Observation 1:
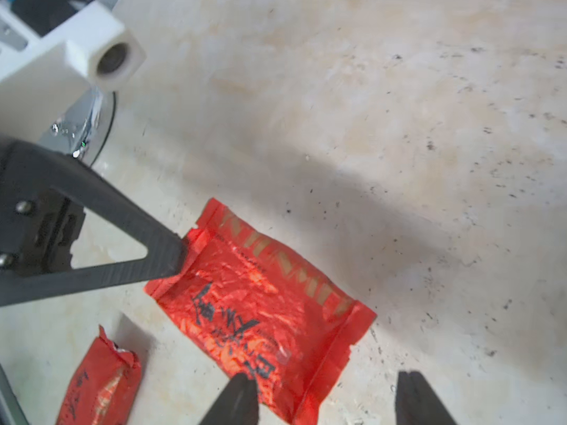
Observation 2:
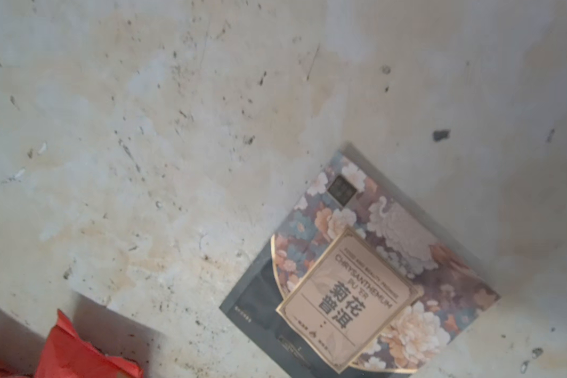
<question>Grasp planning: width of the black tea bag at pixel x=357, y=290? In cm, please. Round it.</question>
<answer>9 cm</answer>
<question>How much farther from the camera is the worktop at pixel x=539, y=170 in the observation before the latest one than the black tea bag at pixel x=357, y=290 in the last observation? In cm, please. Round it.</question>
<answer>4 cm</answer>
